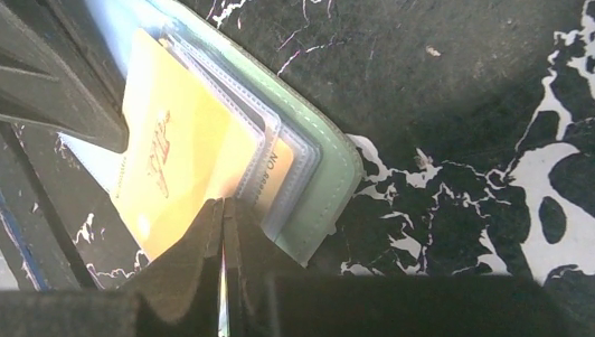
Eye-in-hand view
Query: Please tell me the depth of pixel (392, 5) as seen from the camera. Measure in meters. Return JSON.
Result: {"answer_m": 0.11}
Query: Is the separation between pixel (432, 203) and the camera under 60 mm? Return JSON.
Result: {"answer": false}
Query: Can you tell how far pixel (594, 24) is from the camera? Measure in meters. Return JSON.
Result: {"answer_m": 0.09}
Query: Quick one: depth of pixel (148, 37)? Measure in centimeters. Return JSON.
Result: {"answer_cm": 16}
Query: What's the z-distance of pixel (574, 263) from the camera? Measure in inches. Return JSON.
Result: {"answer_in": 4}
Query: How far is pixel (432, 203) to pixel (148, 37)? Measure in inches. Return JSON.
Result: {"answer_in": 4}
